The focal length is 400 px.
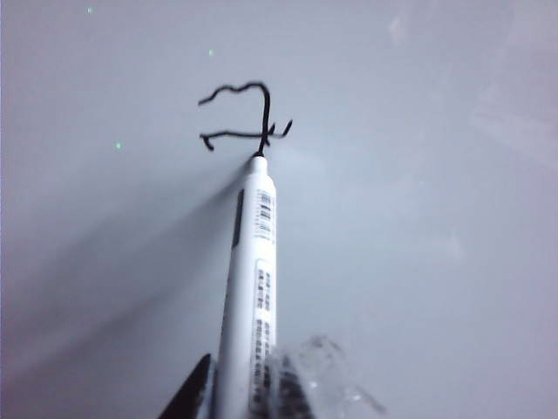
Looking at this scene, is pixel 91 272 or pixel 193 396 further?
pixel 91 272

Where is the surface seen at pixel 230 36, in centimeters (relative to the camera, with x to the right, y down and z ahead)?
(-2.1, -6.8, 15.8)

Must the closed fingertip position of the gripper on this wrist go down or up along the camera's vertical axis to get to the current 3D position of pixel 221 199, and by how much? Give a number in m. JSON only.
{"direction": "up", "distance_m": 0.041}

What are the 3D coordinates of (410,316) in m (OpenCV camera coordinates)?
(0.061, 0.052, 0.192)

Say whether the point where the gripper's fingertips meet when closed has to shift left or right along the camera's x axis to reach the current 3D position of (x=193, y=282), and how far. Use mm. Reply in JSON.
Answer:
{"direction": "left", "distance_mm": 36}

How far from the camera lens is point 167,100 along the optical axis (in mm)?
172

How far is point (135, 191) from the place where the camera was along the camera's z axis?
0.19m

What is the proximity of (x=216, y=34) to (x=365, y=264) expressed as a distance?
11.9 centimetres

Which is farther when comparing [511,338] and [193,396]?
[511,338]

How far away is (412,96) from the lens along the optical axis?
0.511 feet

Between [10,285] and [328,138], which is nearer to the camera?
[328,138]

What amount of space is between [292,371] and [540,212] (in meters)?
0.13

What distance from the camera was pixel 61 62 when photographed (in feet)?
0.57

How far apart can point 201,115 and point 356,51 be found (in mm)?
69

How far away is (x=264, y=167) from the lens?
15.9 centimetres

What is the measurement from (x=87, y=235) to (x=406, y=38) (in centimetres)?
16.9

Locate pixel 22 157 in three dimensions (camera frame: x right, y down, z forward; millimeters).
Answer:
(-125, -24, 189)

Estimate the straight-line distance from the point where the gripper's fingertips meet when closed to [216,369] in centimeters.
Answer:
0.8

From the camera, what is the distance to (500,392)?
7.84 inches

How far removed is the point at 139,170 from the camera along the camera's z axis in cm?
18.4

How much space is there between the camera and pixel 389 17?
0.15 m

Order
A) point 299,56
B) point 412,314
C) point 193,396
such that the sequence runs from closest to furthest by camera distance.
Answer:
point 193,396 → point 299,56 → point 412,314

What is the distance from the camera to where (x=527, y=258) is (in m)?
0.17

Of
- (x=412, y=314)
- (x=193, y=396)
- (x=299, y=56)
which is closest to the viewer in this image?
(x=193, y=396)

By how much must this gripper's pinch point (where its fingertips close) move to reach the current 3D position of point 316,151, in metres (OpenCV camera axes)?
(0.023, -0.061, 0.074)

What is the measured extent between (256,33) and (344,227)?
3.52 inches
